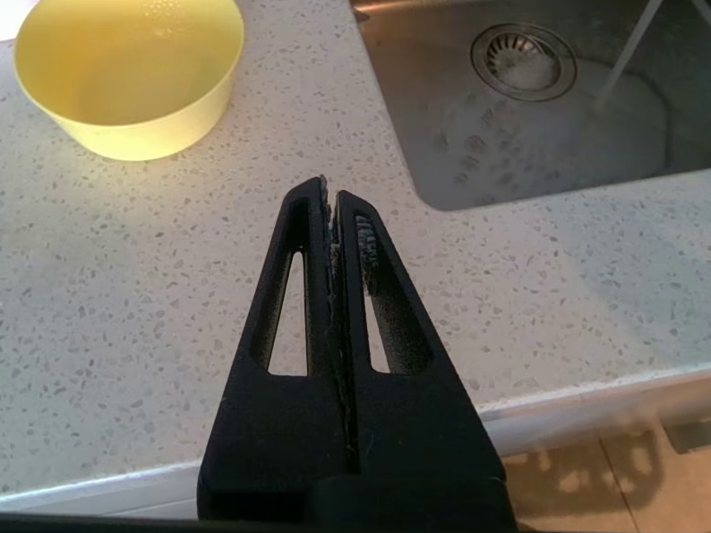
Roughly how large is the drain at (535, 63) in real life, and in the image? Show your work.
True size ≈ 11.2 cm
Edge pixels: (472, 59), (576, 66)
Apparent size = √((576 - 472)² + (66 - 59)²) = 104 px
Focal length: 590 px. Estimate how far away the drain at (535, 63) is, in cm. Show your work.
Distance from the camera = focal length × true size / apparent size = 590 × 11.2 / 104 = 63.5 cm
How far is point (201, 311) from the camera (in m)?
0.277
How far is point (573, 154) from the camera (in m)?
0.592
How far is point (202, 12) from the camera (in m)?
0.332
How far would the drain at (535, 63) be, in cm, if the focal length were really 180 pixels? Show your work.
Distance from the camera = focal length × true size / apparent size = 180 × 11.2 / 104 = 19.4 cm
